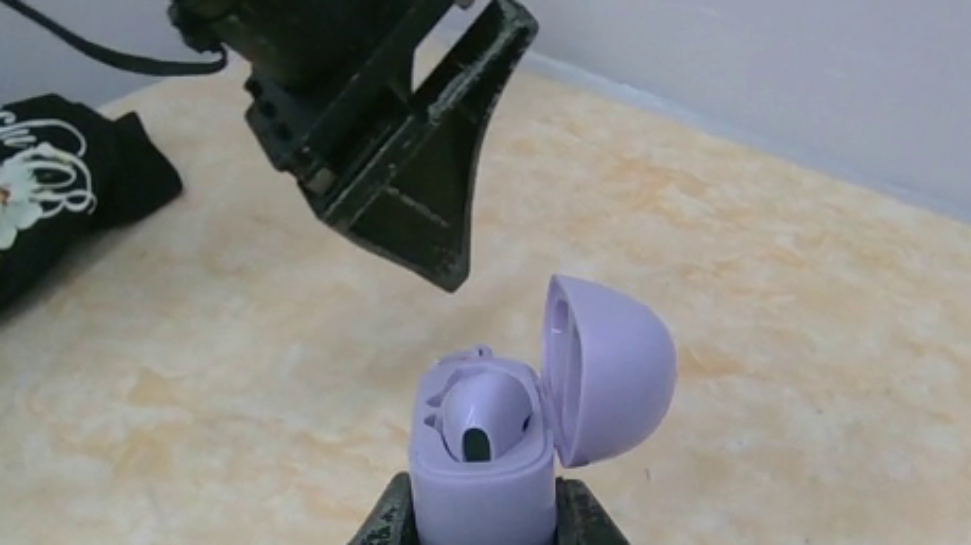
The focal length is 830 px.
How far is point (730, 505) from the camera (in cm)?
41.6
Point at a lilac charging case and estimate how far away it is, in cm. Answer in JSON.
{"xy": [495, 420], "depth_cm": 11.2}
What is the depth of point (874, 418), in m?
0.460
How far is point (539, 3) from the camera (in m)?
0.745
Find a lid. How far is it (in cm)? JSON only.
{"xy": [607, 372], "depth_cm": 11.0}
